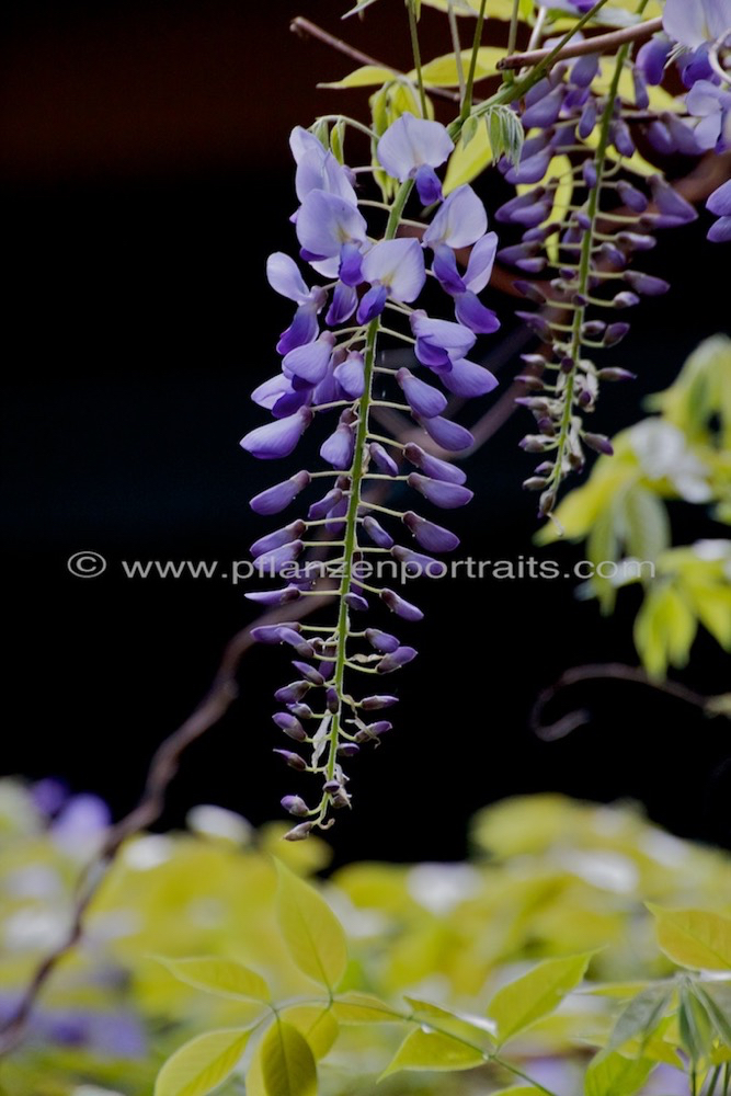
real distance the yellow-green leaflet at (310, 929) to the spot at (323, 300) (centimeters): 21.9
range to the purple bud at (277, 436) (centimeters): 44.9
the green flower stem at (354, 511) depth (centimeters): 44.4
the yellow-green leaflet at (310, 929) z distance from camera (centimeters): 54.5
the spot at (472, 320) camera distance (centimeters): 44.1
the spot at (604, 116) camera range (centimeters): 51.5
